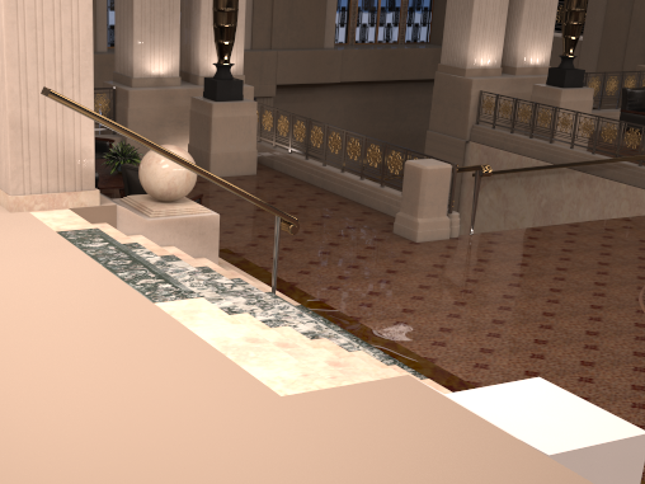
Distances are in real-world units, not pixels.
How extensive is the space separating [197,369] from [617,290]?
634cm

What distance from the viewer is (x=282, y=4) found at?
2437 centimetres

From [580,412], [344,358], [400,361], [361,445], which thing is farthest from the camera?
[400,361]

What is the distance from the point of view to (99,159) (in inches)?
535

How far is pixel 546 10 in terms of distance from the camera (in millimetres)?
19414

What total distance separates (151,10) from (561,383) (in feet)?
30.6

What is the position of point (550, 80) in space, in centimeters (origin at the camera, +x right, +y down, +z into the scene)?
(351, -245, 1830)

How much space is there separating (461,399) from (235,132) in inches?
377

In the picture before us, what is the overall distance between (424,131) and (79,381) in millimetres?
22629

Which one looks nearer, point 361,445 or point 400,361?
point 361,445

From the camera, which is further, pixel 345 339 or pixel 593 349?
pixel 593 349

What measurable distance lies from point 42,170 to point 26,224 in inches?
22.5

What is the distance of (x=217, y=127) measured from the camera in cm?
1492

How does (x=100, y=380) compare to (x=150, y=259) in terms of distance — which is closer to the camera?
(x=100, y=380)

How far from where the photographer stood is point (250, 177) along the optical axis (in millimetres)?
15196

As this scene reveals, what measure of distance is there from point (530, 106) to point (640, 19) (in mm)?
4910

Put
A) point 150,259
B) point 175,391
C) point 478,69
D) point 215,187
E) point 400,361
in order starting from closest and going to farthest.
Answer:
point 175,391, point 150,259, point 400,361, point 215,187, point 478,69

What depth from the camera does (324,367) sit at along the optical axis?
625cm

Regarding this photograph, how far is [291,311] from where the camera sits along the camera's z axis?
8364 millimetres

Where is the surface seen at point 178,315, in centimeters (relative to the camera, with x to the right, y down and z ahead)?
(-84, 43, 653)

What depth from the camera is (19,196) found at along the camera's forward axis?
341 inches

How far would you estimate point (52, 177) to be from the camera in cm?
880

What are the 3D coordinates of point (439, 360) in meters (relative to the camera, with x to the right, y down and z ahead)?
(0.92, 0.93, 8.86)
